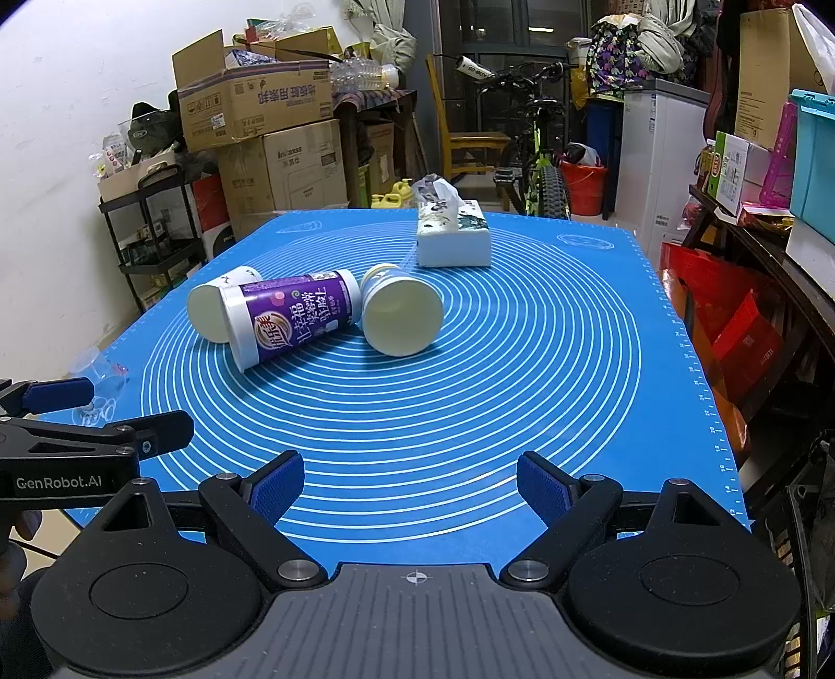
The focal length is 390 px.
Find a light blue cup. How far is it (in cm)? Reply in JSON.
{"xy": [400, 314], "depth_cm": 32.1}
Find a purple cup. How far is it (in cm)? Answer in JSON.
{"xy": [293, 319], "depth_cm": 32.1}
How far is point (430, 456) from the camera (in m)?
0.257
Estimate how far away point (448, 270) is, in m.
0.474
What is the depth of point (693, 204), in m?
1.016
